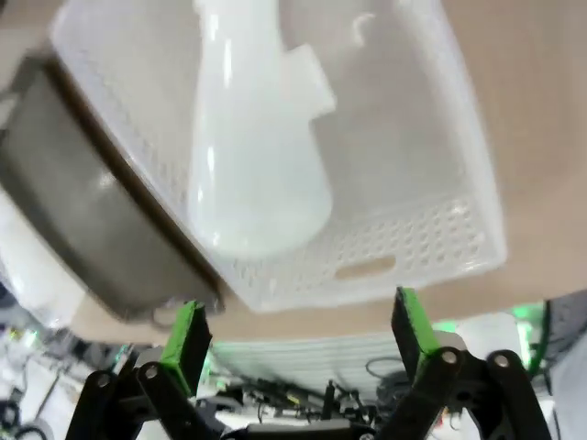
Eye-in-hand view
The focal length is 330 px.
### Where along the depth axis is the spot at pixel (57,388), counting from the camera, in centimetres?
Approx. 245.8 cm.

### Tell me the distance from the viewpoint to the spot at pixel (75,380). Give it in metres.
Approx. 2.514 m.

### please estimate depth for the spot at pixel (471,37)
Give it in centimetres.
Approx. 17.4 cm.

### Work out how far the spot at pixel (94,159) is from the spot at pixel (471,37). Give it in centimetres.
Approx. 37.9 cm.

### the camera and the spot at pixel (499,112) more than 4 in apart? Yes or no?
Yes.

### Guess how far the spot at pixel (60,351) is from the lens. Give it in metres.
Approx. 2.186 m.

